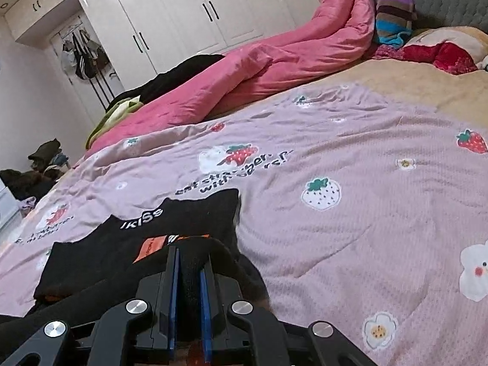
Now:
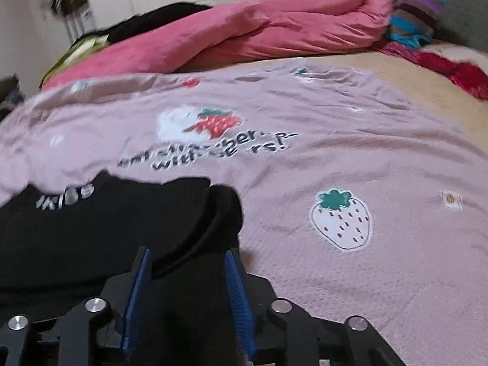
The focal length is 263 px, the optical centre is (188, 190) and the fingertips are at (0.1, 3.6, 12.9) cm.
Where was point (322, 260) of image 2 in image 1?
[307, 218]
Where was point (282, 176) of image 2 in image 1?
[284, 178]
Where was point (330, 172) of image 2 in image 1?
[314, 169]
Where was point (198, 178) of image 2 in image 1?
[229, 189]
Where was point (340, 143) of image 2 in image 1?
[323, 149]
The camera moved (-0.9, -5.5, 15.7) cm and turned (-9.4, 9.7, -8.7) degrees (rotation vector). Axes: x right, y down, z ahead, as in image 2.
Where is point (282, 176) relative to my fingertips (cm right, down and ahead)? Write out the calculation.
In image 1: (284, 178)
Lens distortion: too large to triangulate
Estimated depth: about 27.3 cm
Right of the camera: about 10.2 cm
Down from the camera: about -1.6 cm
Offset = (right, down, depth) - fingertips = (10.2, -1.6, 27.3) - (0.1, 3.6, 12.9) = (10.1, -5.2, 14.4) cm
Is that point where the fingertips would close? no
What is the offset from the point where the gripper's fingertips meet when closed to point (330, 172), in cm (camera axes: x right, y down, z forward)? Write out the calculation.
In image 1: (314, 169)
Lens distortion: significant, but it mostly cancels in the depth
Corrected for the turn = (314, 169) rotated by (9.4, -9.7, 8.7) degrees = (270, 143)
Parallax in x = 270 - 330 = -60 px
Pixels from centre = 270 - 188 = 82 px
Depth = (focal length * move right - pixels from centre * move ahead) / parallax = (263 * (-0.9) - 82 * 15.7) / (-60) = (-236.7 - 1287.4) / (-60) = -1524.1 / (-60) = 25.4 cm
Right of the camera: about 15.4 cm
Down from the camera: about -1.9 cm
Offset = (right, down, depth) - fingertips = (15.4, -1.9, 25.4) - (0.1, 3.6, 12.9) = (15.3, -5.5, 12.5) cm
Is that point where the fingertips would close? no
